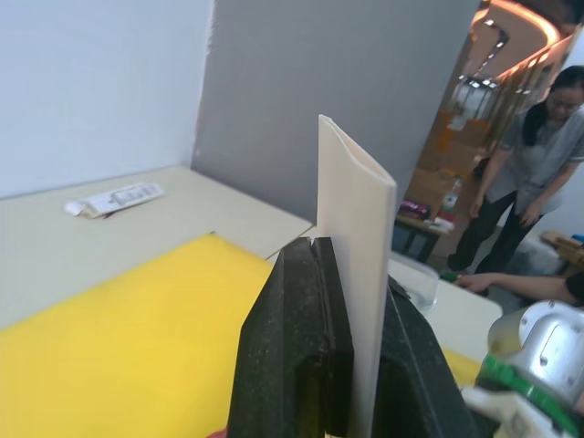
d_depth(point x=200, y=18, point x=348, y=317) - 71.9 cm
foreground pick, point x=241, y=339 vs point x=156, y=192 - point x=241, y=339
more distant of point x=151, y=261 / point x=547, y=314 - point x=151, y=261
point x=549, y=338 camera depth - 23.4 cm
point x=547, y=314 to point x=151, y=261 dist - 42.9 cm
true distance point x=549, y=338 to point x=241, y=339 - 25.4 cm
line length point x=156, y=192 to point x=348, y=317 - 67.7 cm
